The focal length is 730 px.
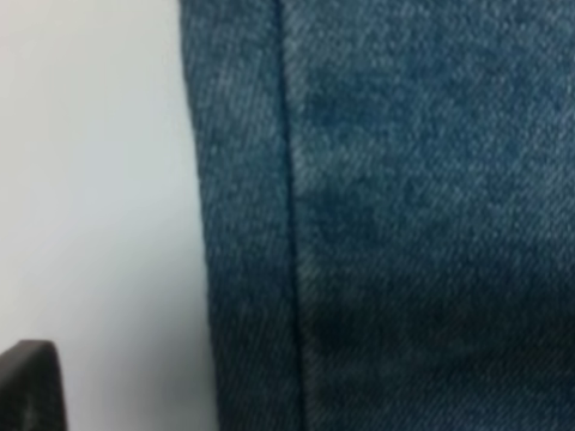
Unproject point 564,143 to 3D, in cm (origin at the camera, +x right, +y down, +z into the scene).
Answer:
(3.9, -1.0, 10.2)

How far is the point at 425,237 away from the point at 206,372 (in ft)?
0.141

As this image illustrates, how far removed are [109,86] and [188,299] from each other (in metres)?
0.035

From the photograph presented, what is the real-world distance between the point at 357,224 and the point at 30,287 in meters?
0.052

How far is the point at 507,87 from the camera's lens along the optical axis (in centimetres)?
9.9

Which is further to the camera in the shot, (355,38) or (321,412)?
(321,412)

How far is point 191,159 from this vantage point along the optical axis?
0.107 meters

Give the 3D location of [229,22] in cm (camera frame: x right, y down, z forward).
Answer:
(-0.8, -2.6, 9.7)

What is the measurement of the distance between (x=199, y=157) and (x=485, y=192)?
0.041 metres

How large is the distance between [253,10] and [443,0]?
0.083 ft

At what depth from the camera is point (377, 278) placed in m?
0.109

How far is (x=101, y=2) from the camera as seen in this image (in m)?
0.098

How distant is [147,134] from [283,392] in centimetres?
4.5

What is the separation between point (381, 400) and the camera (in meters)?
0.117

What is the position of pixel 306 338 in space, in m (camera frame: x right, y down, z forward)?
(0.003, 0.019, 0.113)

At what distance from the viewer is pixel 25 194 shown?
0.359 ft

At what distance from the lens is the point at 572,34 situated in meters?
0.096

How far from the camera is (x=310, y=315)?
0.111m

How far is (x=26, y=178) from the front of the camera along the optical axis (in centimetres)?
10.8
